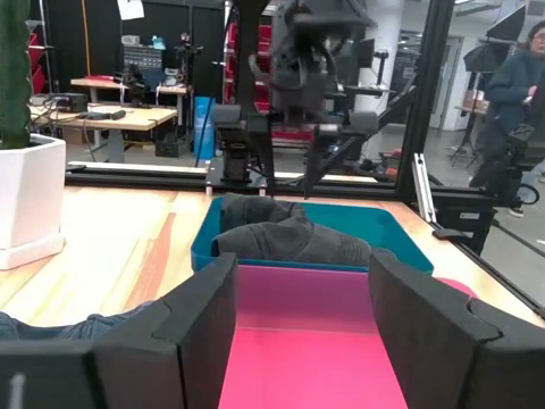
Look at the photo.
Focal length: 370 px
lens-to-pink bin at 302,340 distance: 0.372 m.
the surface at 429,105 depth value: 0.747 m.
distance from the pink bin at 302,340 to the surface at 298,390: 0.063 m.
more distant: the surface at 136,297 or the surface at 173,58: The surface at 173,58.
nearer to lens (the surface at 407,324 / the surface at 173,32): The surface at 407,324.
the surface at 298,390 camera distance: 0.313 m.
